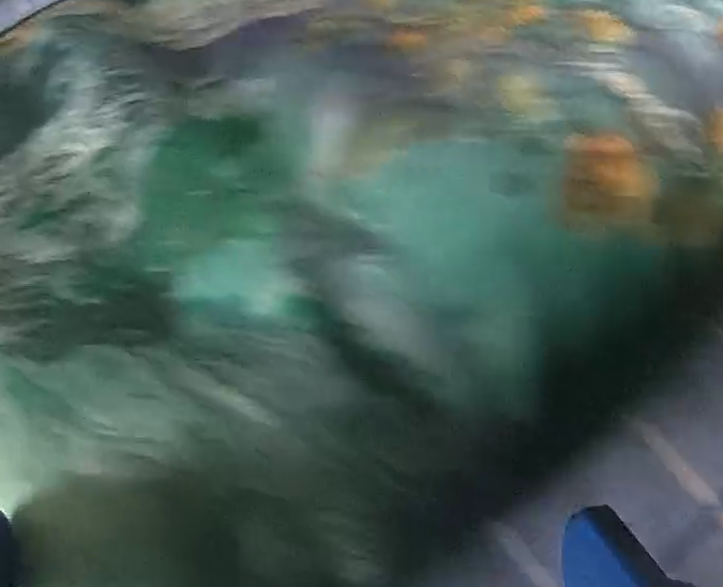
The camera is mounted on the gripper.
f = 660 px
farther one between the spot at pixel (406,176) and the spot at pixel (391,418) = The spot at pixel (406,176).
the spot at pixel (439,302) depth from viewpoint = 141 mm.
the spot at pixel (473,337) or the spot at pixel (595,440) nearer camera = The spot at pixel (473,337).
